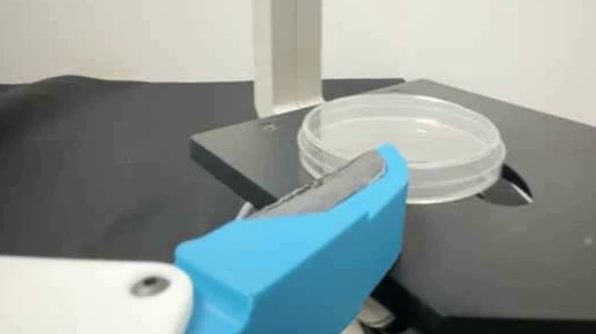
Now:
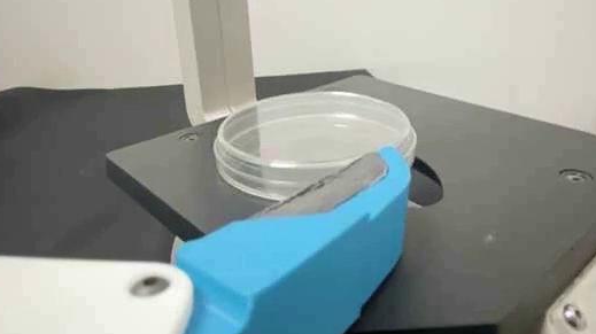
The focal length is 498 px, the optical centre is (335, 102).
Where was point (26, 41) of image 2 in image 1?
[80, 32]
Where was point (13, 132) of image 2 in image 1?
[64, 117]
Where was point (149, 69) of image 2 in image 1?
[193, 66]
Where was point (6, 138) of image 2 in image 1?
[57, 122]
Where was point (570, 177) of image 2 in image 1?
out of view
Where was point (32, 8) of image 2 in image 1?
[88, 0]
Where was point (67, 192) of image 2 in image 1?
[116, 177]
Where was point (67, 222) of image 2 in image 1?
[117, 206]
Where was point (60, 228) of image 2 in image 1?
[110, 212]
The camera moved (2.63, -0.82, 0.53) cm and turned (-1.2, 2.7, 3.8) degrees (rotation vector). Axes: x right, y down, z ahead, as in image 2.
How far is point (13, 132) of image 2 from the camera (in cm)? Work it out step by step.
In image 1: (64, 117)
Lens distortion: small
Without the rotation = (64, 117) rotated by (1.2, -2.7, -3.8) degrees = (34, 126)
Parallax in x = 34 - 13 = 21 px
Pixels from centre = 34 - 335 = -301 px
Depth = (focal length * move right - pixels from centre * move ahead) / parallax = (498 * 2.63 - (-301) * 0.53) / 21 = (1309.74 - (-159.53)) / 21 = 1469.27 / 21 = 70.0 cm
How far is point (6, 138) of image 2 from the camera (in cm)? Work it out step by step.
In image 1: (57, 122)
Lens distortion: small
Without the rotation = (57, 122) rotated by (1.2, -2.7, -3.8) degrees = (27, 132)
Parallax in x = 27 - 6 = 21 px
Pixels from centre = 27 - 335 = -308 px
Depth = (focal length * move right - pixels from centre * move ahead) / parallax = (498 * 2.63 - (-308) * 0.53) / 21 = (1309.74 - (-163.24)) / 21 = 1472.98 / 21 = 70.1 cm
